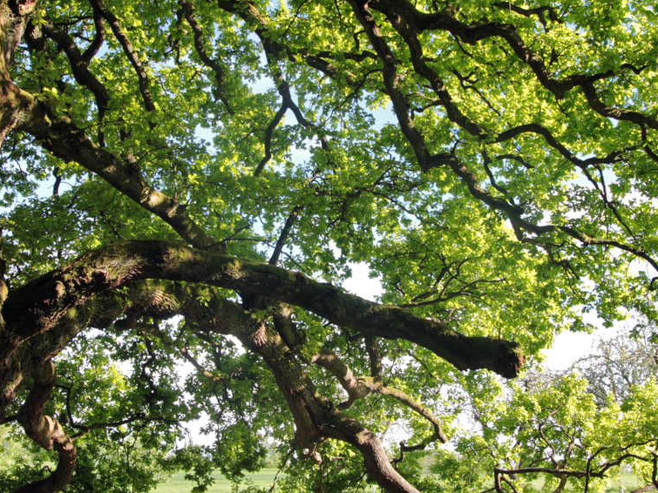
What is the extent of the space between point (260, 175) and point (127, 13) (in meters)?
3.29

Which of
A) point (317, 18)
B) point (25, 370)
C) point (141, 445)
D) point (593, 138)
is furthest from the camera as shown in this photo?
point (141, 445)

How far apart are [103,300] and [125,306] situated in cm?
28

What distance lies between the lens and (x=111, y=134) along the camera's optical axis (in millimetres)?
9645

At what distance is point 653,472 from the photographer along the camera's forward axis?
11981mm

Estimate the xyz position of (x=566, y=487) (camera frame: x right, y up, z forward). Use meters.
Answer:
(4.49, -4.56, 14.47)

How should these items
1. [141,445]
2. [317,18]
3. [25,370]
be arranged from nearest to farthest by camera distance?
1. [25,370]
2. [317,18]
3. [141,445]

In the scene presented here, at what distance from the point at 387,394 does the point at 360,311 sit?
4.59 meters

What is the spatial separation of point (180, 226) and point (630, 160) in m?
5.81

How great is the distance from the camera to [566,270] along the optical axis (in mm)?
10099

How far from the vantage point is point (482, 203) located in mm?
11116

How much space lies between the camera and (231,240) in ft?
35.7

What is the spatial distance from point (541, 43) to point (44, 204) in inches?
311

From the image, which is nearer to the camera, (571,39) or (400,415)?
(571,39)

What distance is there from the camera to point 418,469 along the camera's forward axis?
14194 millimetres

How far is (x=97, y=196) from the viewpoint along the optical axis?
37.6ft

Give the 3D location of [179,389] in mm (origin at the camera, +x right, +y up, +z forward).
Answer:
(-2598, -2488, 13133)

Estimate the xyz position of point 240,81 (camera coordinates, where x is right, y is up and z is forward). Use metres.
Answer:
(-1.56, 2.92, 13.14)

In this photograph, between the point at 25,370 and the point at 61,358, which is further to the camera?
the point at 61,358

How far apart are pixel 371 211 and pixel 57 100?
4889 millimetres

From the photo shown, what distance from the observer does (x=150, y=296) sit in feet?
25.4

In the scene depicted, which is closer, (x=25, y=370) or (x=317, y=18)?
(x=25, y=370)

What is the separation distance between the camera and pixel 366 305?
25.7 feet
